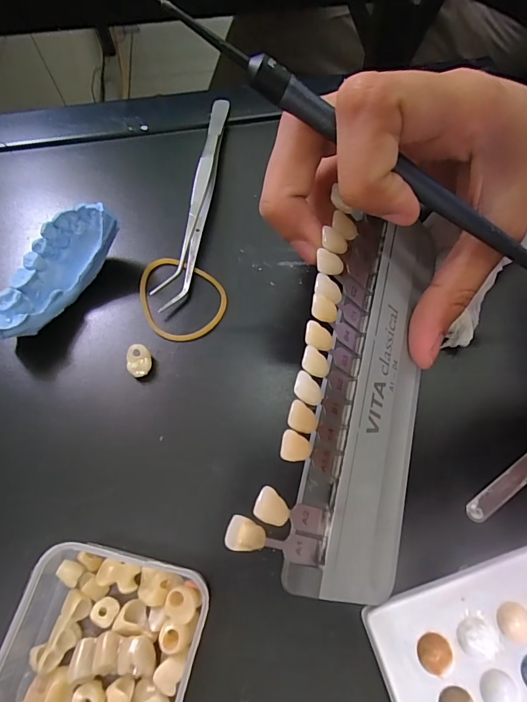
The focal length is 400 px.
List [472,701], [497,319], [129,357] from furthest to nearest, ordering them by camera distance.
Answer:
[497,319] → [129,357] → [472,701]

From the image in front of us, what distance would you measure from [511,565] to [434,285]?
0.322 ft

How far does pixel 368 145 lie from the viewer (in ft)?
0.35

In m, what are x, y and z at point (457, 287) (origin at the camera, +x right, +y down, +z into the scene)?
(0.072, -0.024, 0.148)

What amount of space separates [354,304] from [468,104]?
0.07 metres

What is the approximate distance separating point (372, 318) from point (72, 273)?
0.13m

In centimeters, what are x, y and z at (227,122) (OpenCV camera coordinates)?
(-2.1, -13.5, 23.6)

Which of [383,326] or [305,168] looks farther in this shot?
[383,326]

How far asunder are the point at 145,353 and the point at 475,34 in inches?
26.51

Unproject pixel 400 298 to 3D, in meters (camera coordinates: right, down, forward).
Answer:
(0.053, -0.021, 0.155)

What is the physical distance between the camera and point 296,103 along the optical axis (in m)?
0.11

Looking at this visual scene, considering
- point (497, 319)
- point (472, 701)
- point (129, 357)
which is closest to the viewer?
point (472, 701)

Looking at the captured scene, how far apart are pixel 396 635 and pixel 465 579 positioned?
2.8 centimetres

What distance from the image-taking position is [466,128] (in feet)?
0.39

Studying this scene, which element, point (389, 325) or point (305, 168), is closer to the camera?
point (305, 168)

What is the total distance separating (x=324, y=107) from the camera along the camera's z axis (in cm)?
11.5

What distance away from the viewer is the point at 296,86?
111 millimetres

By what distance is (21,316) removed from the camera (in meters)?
0.16

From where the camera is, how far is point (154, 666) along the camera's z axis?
0.12 metres

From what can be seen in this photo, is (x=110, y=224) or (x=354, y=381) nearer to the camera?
(x=354, y=381)

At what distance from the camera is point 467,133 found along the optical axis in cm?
12.0

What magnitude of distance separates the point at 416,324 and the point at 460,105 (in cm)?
7.2

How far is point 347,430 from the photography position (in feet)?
0.42
